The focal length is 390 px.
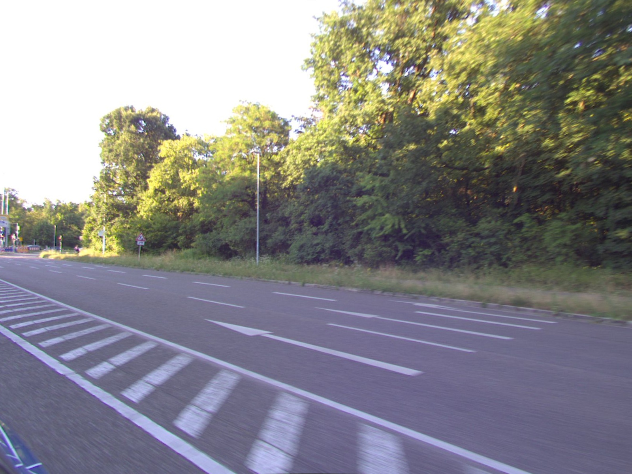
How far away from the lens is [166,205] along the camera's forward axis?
172 ft

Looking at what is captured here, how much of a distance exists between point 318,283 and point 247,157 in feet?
66.7

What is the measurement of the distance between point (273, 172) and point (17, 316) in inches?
1106

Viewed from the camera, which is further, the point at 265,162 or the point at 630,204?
the point at 265,162

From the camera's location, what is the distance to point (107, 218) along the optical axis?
5351 cm

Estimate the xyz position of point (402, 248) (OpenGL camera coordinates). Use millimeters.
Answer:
(4530, -586, -20600)

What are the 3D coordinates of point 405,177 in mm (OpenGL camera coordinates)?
(4453, 2865, -19528)

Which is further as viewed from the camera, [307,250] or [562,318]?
[307,250]

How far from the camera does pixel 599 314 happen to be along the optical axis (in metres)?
10.0

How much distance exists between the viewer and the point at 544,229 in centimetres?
1737

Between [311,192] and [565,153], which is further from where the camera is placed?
[311,192]

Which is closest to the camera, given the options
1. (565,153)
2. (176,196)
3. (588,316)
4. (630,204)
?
(588,316)

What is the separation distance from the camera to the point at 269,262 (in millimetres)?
28396

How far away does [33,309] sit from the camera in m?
9.10

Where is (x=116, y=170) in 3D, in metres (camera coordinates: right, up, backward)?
(-26.60, 8.65, -52.34)

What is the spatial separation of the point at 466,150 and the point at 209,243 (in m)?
23.8

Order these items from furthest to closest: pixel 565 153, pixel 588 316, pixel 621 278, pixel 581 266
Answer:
pixel 565 153 → pixel 581 266 → pixel 621 278 → pixel 588 316

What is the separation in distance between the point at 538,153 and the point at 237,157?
2240 centimetres

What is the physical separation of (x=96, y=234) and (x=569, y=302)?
57.4 metres

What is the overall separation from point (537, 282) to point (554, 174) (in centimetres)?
569

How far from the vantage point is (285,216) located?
103 feet

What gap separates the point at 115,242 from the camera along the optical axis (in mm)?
51149

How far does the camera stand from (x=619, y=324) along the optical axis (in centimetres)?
945
